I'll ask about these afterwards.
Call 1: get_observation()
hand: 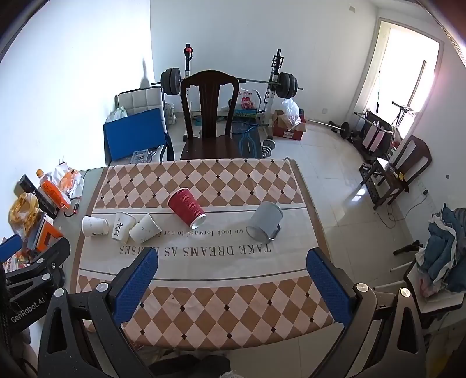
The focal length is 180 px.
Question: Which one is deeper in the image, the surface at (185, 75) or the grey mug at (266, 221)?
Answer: The surface at (185, 75)

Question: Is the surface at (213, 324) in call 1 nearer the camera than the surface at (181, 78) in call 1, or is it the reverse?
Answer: The surface at (213, 324) in call 1

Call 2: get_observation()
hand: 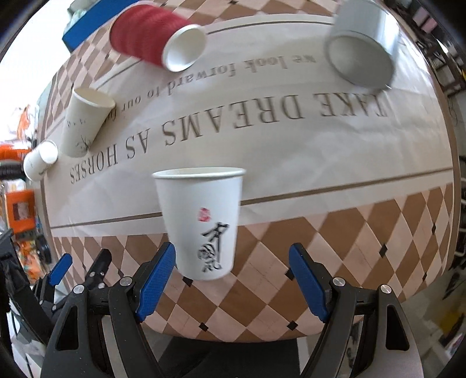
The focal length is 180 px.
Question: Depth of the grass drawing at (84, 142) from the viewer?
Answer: 0.18m

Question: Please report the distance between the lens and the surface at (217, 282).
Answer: 0.19m

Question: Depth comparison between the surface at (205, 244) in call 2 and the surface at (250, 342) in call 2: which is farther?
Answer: The surface at (250, 342) in call 2

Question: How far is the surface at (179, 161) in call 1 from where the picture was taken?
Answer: 0.75m

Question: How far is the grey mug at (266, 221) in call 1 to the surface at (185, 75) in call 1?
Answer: 1.92m

